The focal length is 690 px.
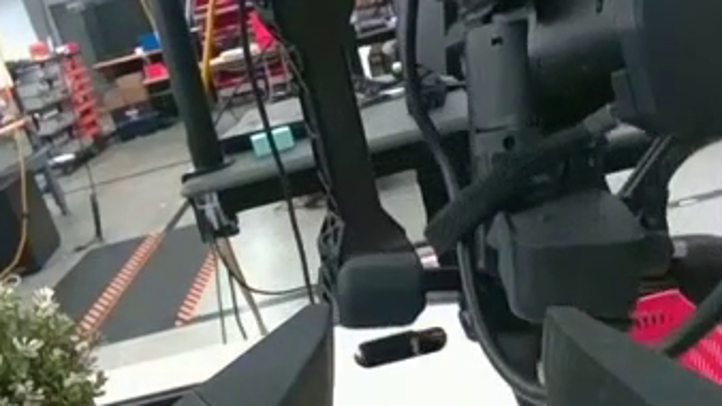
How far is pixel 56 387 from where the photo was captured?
499 millimetres

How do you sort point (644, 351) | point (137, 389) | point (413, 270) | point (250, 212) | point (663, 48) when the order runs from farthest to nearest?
1. point (250, 212)
2. point (137, 389)
3. point (413, 270)
4. point (663, 48)
5. point (644, 351)

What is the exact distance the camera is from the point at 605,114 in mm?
266

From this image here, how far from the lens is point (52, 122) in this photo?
4.95m

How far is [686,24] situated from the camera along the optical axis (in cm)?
23.6

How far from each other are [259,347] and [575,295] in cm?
19.8

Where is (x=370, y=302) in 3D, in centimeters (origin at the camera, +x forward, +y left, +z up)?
(30.5, -0.4, -4.4)

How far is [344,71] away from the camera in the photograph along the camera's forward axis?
556mm

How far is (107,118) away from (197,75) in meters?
4.41

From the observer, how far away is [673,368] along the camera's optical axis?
0.08 m

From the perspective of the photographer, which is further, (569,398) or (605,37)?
(605,37)

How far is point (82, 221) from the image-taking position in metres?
4.69

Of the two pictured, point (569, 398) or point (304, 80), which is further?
point (304, 80)

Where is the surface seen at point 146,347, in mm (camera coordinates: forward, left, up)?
(2733, 844, -569)

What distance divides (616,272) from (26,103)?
5.28 m

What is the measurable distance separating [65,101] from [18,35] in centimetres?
53.0

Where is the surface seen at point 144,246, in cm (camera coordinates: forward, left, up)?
(392.3, 121.9, -24.8)

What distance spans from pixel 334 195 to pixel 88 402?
0.25 metres

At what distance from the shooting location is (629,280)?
0.26 metres

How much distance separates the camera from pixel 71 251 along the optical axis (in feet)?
13.88

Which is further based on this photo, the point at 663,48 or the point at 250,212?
the point at 250,212

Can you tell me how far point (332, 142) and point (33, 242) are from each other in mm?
4065

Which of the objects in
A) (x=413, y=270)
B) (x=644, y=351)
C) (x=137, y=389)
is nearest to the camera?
(x=644, y=351)
